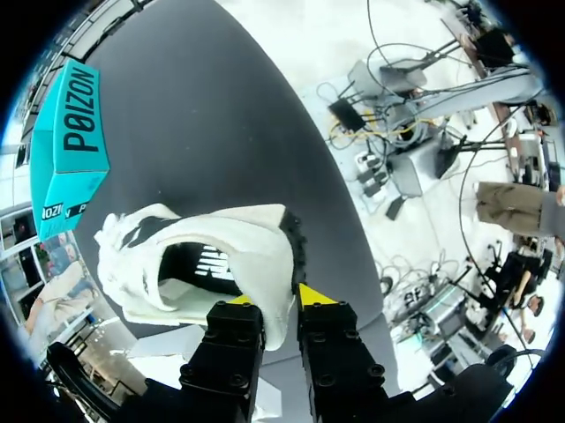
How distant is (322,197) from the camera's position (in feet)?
0.958

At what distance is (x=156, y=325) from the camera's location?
1.098ft

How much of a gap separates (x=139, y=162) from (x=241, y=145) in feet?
0.692

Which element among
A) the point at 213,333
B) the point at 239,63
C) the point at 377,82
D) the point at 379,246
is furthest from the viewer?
the point at 379,246

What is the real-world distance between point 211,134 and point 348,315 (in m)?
0.303

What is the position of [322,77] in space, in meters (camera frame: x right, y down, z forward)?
(0.251, -0.883, 0.920)

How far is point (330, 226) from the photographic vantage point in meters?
0.301

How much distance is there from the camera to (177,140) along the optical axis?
26.6cm

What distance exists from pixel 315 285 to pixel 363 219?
0.879m

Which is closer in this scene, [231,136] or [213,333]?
[213,333]

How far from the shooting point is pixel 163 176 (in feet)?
0.905

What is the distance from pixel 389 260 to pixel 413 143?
804mm

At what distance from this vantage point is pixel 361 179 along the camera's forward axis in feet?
2.969

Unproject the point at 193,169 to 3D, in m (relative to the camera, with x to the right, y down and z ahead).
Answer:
(-0.147, -0.077, 0.277)

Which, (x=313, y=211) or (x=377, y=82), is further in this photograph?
(x=377, y=82)

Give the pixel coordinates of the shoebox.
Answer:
(76, 131)

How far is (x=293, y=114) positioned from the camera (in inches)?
10.51

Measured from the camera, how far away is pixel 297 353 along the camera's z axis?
0.355 meters
